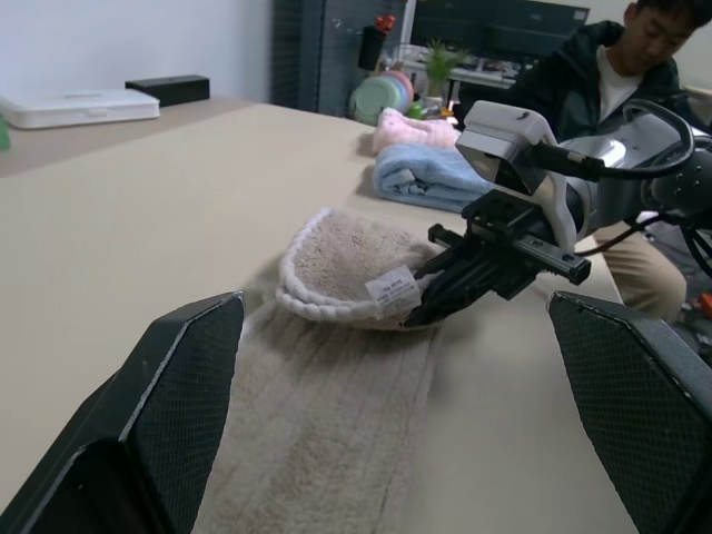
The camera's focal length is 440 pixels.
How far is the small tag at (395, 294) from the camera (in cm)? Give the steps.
Physical span ≈ 2.2 cm
Edges: (387, 274), (402, 310)
Span in the image = √((402 - 387)² + (310 - 274)²) = 39 px
Depth = focal length × physical span / span in the image = 440 × 2.2 / 39 = 24.8 cm
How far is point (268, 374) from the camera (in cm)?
22.7
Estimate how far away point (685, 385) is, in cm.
6.2
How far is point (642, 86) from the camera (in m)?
1.12
